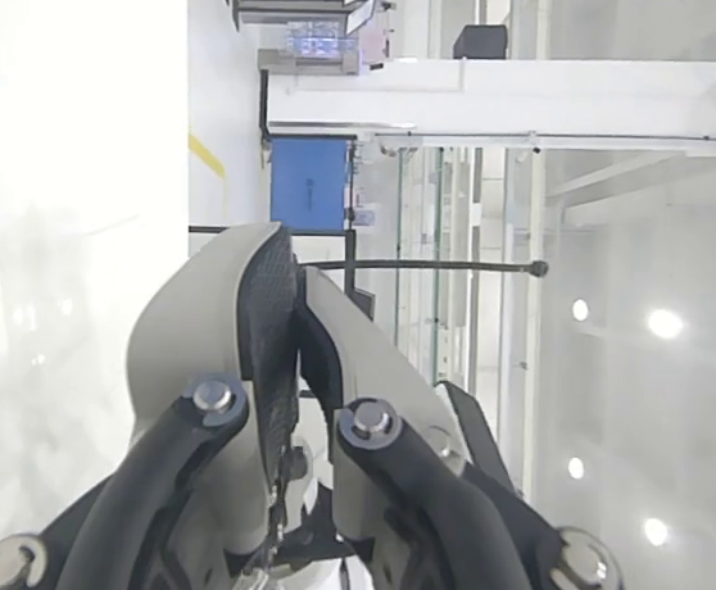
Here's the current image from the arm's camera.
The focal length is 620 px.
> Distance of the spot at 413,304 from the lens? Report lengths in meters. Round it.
6.0 m.
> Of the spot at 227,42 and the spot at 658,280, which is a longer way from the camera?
The spot at 658,280.
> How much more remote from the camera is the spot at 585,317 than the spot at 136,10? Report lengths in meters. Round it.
4.9 m.
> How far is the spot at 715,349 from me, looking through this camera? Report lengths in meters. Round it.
4.2 m.
